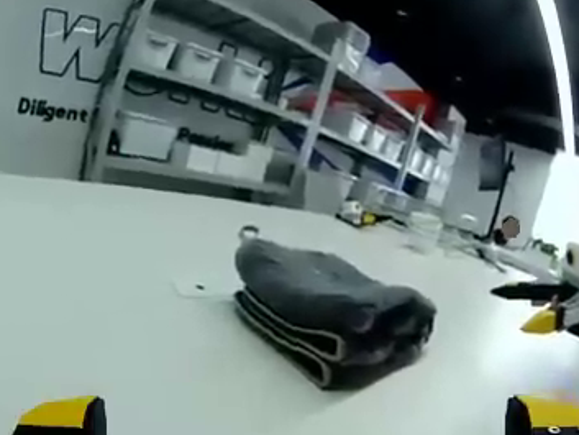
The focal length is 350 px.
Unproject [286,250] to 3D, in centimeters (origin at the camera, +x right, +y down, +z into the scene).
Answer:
(-0.4, 3.5, 37.4)

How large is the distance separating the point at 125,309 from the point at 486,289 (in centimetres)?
92.4

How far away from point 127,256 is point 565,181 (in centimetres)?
618.2

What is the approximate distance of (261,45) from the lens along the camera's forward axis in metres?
2.68

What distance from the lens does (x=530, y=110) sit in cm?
426.6

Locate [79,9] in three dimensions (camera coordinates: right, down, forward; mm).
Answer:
(-1450, -1480, 1765)

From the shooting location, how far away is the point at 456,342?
42.5 centimetres

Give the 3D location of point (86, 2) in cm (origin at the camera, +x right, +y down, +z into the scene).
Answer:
(-141.3, -153.2, 177.4)

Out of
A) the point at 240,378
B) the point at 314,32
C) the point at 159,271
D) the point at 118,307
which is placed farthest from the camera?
the point at 314,32

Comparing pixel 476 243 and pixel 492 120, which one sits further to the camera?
pixel 492 120

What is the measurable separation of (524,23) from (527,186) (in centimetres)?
340.8

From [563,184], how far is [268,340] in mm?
6103

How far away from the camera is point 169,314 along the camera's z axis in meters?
0.31

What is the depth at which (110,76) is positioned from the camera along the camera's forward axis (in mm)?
2048

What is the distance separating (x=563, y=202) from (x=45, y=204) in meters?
6.23

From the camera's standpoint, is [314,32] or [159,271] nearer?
[159,271]

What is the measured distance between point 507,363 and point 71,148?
8.505ft

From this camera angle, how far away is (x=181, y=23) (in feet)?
7.55

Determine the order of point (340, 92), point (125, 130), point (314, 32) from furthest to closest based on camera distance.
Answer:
1. point (340, 92)
2. point (314, 32)
3. point (125, 130)

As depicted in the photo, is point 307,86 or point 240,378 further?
point 307,86

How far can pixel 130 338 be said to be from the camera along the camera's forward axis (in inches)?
9.77

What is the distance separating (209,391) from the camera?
0.22 m

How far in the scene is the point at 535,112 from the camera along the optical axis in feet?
13.83
